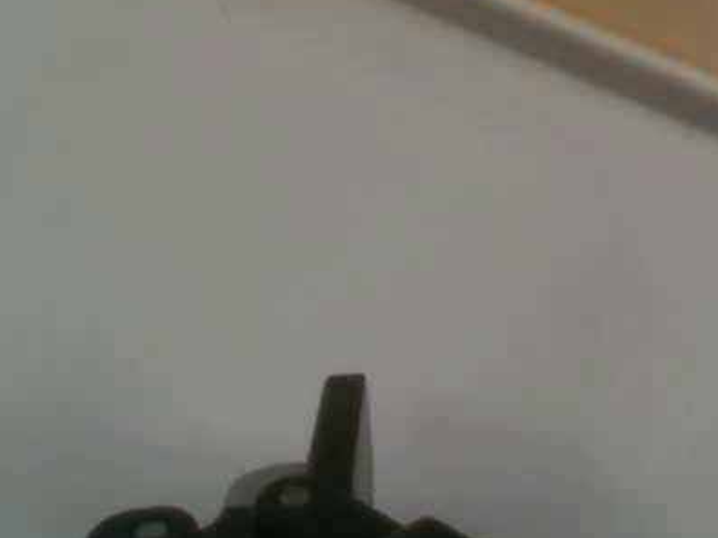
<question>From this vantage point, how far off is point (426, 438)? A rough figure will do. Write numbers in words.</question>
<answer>Fourteen inches.</answer>
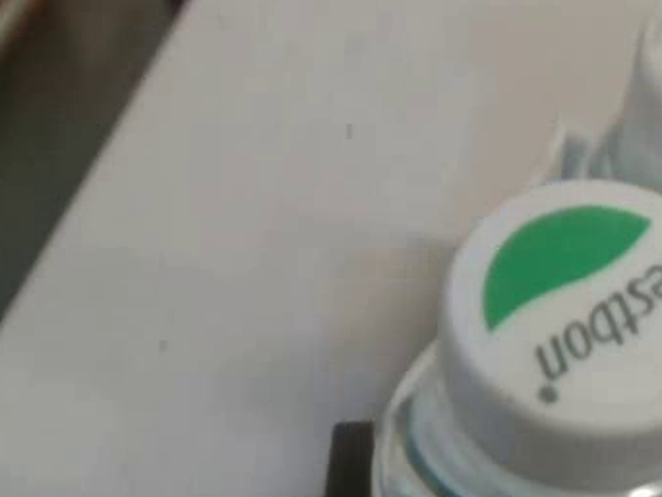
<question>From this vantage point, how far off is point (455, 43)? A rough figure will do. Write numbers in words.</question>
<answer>Twenty inches.</answer>
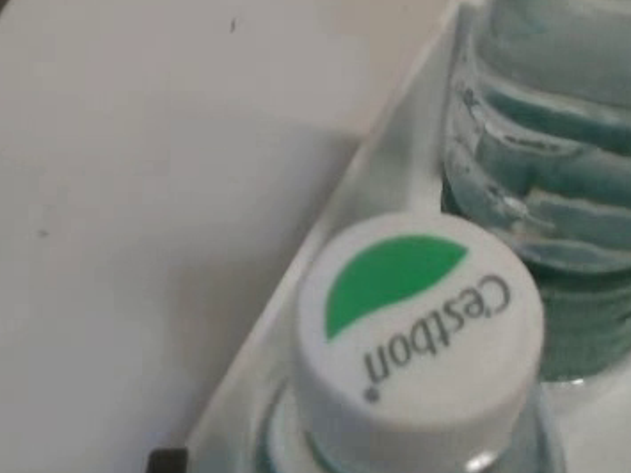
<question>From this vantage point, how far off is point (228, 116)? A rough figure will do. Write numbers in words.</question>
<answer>Sixteen inches.</answer>
